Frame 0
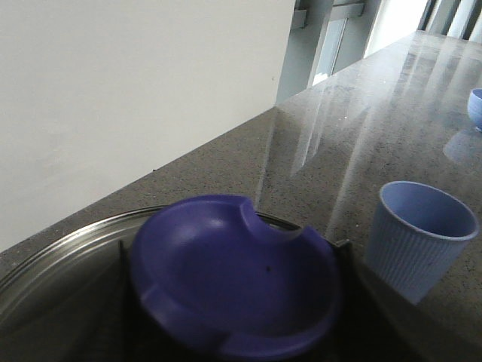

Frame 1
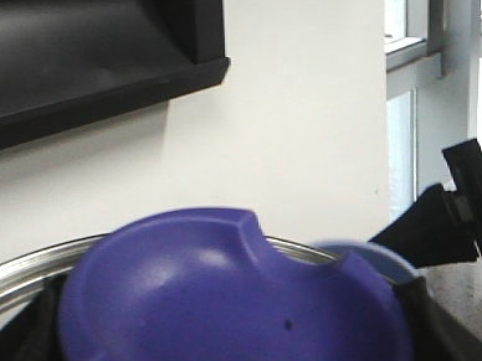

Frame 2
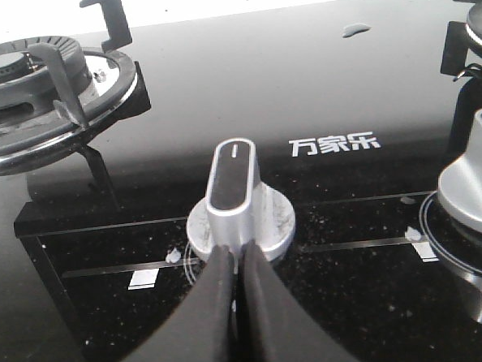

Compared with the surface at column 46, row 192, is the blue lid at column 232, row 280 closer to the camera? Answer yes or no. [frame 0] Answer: yes
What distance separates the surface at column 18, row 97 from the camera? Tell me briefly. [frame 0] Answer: 12.0 inches or so.
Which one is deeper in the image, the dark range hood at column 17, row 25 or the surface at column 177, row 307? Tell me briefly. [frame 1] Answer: Looks like the dark range hood at column 17, row 25.
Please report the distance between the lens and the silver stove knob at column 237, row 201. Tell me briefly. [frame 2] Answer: About 4.4 inches.
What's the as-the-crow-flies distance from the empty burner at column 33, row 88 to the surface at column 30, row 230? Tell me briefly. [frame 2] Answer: approx 4.9 inches
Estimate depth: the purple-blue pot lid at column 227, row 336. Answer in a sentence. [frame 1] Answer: I'd estimate 4.7 inches.
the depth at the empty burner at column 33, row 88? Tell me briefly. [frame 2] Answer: 10.9 inches.
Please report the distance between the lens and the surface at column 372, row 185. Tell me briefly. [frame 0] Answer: Looks like 21.9 inches.
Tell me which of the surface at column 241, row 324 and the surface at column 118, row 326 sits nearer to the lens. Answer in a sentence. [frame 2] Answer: The surface at column 241, row 324 is nearer.
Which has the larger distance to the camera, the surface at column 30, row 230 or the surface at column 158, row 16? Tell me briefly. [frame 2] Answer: The surface at column 158, row 16, by depth.
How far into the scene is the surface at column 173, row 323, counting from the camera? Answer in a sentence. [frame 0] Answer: It's 3.5 inches away.
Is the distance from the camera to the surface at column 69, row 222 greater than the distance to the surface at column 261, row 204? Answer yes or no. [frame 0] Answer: no
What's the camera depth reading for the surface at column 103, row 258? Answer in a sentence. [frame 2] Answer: The depth is 7.2 inches.
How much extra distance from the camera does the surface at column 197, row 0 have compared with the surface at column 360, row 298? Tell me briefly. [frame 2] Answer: 14.8 inches farther.
